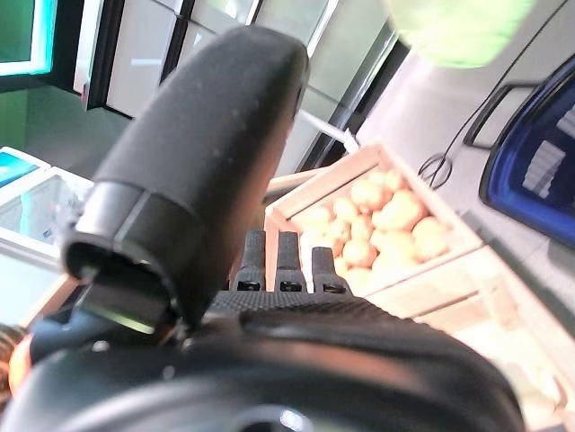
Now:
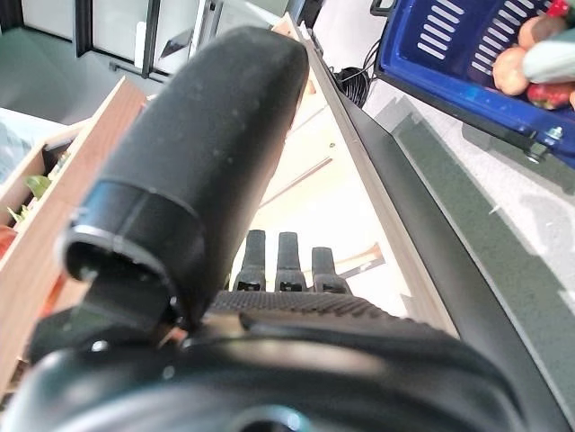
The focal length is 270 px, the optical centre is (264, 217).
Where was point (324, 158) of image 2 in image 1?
[465, 289]
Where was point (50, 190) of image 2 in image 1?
hidden
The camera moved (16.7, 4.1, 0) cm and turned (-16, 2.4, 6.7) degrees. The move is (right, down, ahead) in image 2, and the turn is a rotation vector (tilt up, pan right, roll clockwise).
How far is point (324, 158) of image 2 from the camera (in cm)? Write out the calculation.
In image 1: (465, 289)
Lens distortion: small
Corrected for the turn = (465, 289) rotated by (16, -2.4, -6.7) degrees = (446, 189)
Disparity in x = 446 - 324 = 122 px
Pixels from centre = 446 - 264 = 182 px
Depth = (focal length × move right - pixels from centre × move ahead) / disparity = (270 × 16.7 - 182 × 0) / 122 = (4509 - 0) / 122 = 4509 / 122 = 37.0 cm
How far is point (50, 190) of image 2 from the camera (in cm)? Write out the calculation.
In image 1: hidden, so can't triangulate
Depth ≈ 41.7 cm
